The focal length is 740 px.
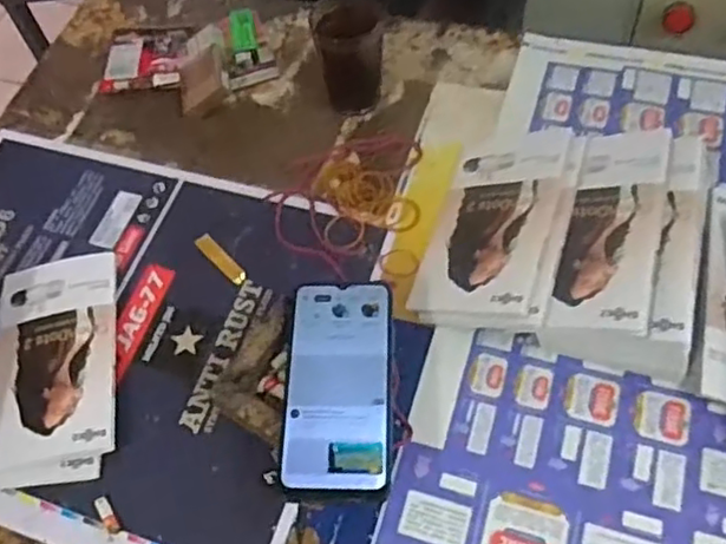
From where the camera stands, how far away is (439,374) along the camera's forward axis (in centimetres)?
56.5

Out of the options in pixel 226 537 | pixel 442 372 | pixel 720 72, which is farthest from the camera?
pixel 720 72

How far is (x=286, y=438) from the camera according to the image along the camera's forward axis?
491mm

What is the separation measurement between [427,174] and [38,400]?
0.377m

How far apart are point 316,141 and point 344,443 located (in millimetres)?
319

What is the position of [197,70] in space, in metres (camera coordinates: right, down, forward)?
(-0.164, -0.198, 0.719)

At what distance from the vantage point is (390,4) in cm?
146.0

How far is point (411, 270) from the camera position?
61.1cm

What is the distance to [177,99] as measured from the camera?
2.384ft

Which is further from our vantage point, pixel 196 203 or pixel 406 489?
pixel 196 203

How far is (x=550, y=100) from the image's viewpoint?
70.0 cm

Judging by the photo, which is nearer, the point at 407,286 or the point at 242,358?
the point at 242,358

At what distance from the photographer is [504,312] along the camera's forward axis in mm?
549

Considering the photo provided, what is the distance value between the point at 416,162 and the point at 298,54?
19.9 cm

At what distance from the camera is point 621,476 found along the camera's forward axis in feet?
1.705

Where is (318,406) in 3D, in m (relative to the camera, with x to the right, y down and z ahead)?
(-0.032, 0.093, 0.503)

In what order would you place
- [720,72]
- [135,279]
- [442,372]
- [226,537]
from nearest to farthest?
[226,537] < [442,372] < [135,279] < [720,72]

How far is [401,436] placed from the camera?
0.543 meters

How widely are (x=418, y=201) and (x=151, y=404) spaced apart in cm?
28.2

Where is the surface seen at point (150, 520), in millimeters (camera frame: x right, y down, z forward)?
(-153, 179, 520)

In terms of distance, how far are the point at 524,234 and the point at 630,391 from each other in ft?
0.458

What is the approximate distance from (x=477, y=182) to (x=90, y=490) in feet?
1.302

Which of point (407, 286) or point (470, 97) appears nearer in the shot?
point (407, 286)
